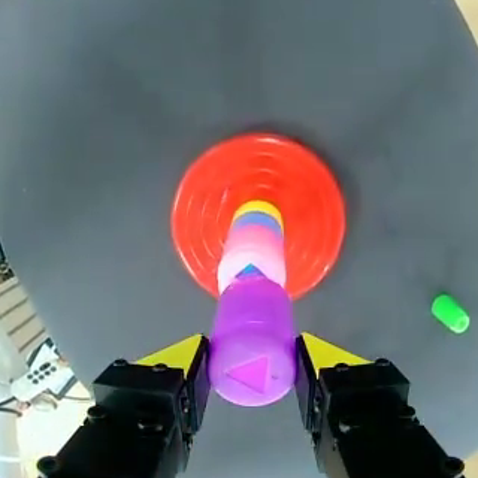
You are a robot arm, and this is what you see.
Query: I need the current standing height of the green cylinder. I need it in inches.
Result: I'd say 1.9 inches.
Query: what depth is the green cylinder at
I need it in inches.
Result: I'd say 12.1 inches.
